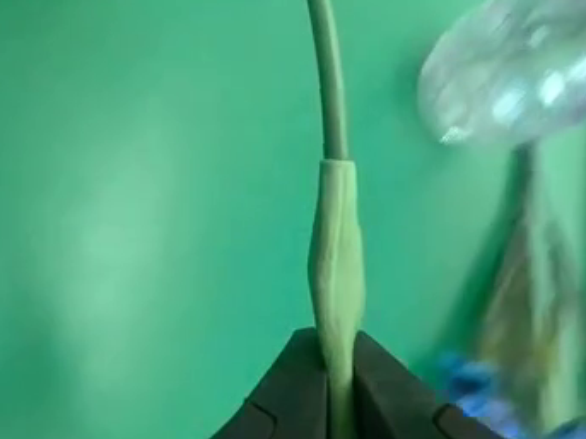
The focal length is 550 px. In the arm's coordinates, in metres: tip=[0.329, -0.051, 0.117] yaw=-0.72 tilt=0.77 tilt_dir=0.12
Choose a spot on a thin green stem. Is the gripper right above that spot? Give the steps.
Thin green stem: pixel (335, 260)
Spot straight below the gripper: (134, 361)
Gap right in the picture ≈ -0.007 m (as if seen from straight overhead; perspective puts the point's pixel right of the landing spot)
Gap up in the picture ≈ 0.017 m
Picture right, in the arm's axes = (cos(yaw), sin(yaw)) = (cos(-0.72), sin(-0.72)) = (0.752, -0.659)
Picture up, in the arm's axes = (-sin(yaw), cos(yaw)) = (0.659, 0.752)
Move = gap right · picture right + gap up · picture up = -0.007 · (0.752, -0.659) + 0.017 · (0.659, 0.752) = (0.006, 0.017) m
Goal = tip + move = (0.329, -0.051) + (0.006, 0.017) = (0.335, -0.034) m
Distance to move = √(0.006² + 0.017²) = 0.018 m
Lined up (within 0.02 m)? 0.018 < 0.02, so yes
